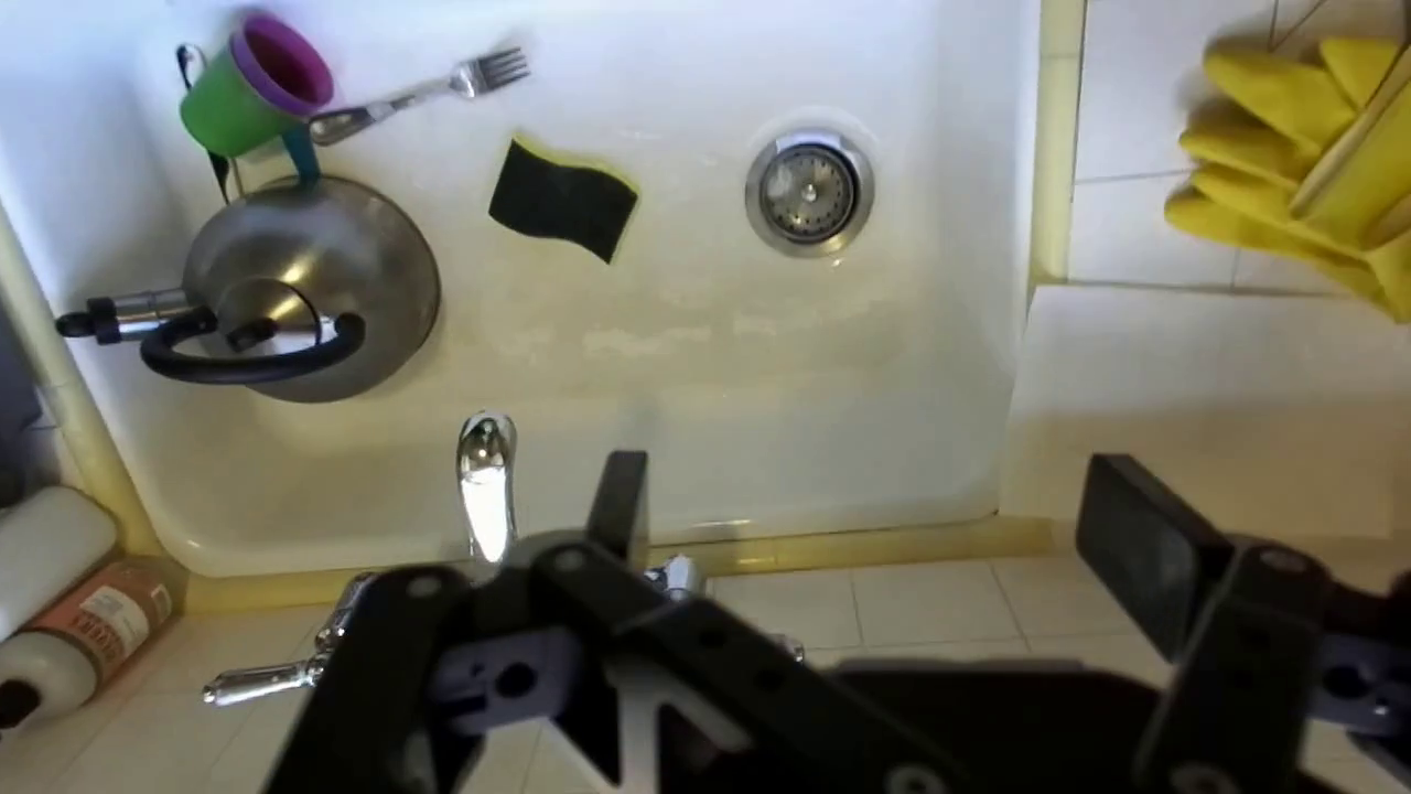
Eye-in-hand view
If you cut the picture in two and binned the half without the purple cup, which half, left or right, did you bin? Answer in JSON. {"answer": "right"}
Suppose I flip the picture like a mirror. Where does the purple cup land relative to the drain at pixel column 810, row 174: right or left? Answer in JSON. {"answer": "right"}
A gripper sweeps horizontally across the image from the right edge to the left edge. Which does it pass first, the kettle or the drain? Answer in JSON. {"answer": "the drain"}
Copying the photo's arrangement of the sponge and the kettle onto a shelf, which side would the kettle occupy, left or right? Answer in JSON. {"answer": "left"}
